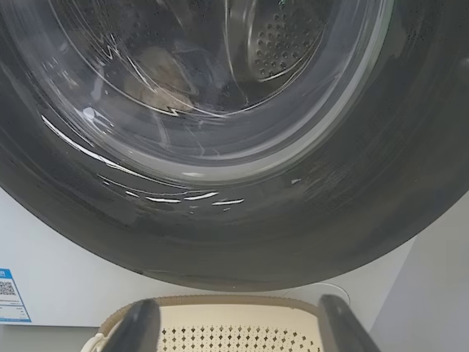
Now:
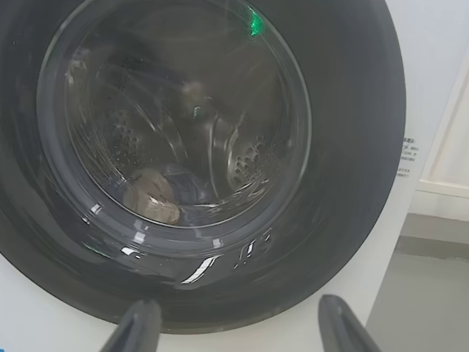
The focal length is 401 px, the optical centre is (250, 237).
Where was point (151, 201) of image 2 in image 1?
[158, 88]
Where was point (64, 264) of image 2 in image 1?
[55, 171]
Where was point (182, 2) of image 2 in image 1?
out of view
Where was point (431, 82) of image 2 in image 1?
out of view
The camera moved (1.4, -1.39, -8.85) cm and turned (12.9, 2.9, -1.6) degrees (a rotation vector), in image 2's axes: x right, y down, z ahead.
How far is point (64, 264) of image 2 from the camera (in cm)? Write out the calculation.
Same point in image 1: (55, 171)
Lens distortion: small
Corrected for the turn = (55, 171) rotated by (-12.9, -2.9, 1.6) degrees = (33, 256)
Parallax in x = 33 - 64 = -31 px
Pixels from centre = 33 - 250 = -217 px
Depth = (focal length * move right - pixels from centre * move ahead) / parallax = (401 * 1.4 - (-217) * (-8.85)) / (-31) = (561.4 - 1920.45) / (-31) = -1359.05 / (-31) = 43.8 cm
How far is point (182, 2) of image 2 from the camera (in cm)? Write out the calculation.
Same point in image 1: out of view, so can't triangulate
Estimated depth ~ 37.1 cm
